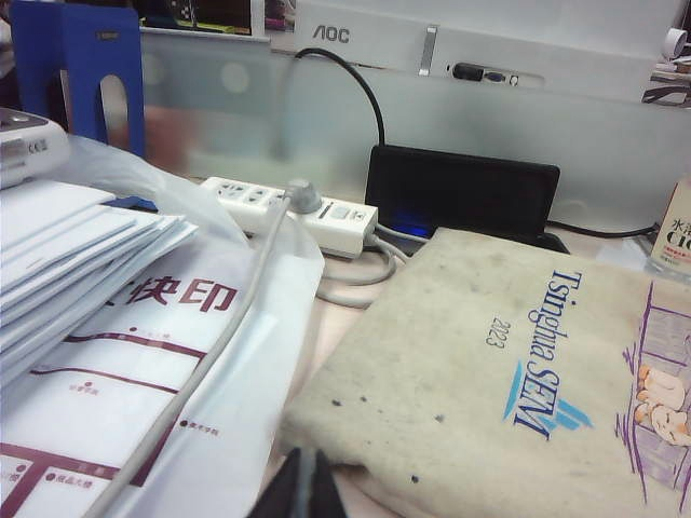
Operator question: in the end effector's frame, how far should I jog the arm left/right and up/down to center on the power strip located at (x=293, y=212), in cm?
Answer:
left by 5.6 cm, down by 11.6 cm
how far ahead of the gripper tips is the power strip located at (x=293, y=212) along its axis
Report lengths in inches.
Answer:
15.3 in
